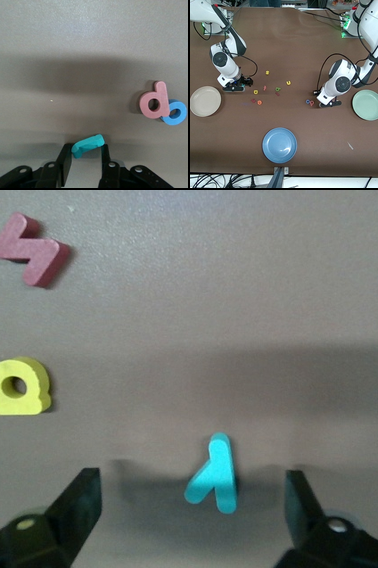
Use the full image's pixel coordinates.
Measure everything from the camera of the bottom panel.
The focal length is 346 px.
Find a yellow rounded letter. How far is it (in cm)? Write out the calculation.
Location: (19, 387)
Edge pixels: (19, 357), (19, 415)
Apparent size = 415 - 357 = 58 px
True size: about 2.6 cm
Distance from the camera = focal length * true size / apparent size = 346 * 2.6 / 58 = 15.5 cm
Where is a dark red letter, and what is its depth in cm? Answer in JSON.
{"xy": [32, 249], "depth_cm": 14.0}
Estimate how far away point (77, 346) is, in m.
0.153
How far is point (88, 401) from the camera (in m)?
0.157
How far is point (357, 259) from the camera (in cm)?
13.8
